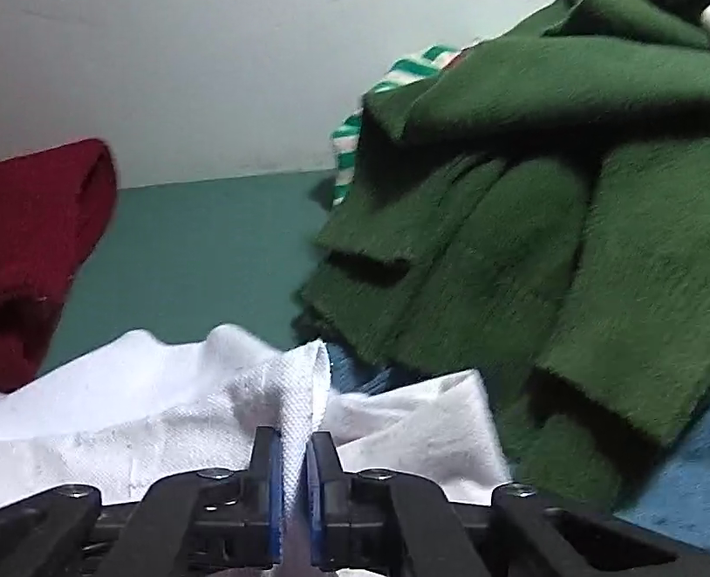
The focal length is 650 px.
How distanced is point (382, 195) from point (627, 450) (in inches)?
6.05

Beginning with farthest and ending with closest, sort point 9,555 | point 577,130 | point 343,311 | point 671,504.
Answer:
point 343,311 > point 577,130 > point 671,504 > point 9,555

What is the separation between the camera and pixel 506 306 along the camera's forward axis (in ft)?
0.79

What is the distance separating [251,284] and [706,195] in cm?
22.4

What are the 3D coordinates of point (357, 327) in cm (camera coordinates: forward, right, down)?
(25.9, 0.1, 1.6)

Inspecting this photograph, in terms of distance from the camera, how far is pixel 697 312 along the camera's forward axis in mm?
177

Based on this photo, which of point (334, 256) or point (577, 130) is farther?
point (334, 256)

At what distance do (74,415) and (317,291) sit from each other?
0.385 ft

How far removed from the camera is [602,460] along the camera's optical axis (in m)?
0.18

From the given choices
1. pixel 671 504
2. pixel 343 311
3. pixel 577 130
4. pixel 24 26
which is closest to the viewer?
pixel 671 504

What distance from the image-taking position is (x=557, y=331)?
8.34 inches

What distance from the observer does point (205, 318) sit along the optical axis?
31.5 centimetres

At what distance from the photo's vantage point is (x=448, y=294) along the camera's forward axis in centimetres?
23.8

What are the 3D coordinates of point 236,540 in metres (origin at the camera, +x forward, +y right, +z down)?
(0.091, -0.017, 0.038)

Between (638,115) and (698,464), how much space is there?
0.12 meters

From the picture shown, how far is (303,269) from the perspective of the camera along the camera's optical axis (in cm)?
34.6

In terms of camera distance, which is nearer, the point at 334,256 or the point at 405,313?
the point at 405,313

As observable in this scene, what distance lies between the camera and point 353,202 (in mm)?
298

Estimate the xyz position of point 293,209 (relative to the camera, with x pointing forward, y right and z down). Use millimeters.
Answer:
(397, -38, -49)

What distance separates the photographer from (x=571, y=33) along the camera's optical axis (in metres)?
0.27

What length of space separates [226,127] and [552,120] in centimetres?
25.7

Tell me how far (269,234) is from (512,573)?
31.3 centimetres

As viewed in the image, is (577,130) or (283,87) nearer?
(577,130)
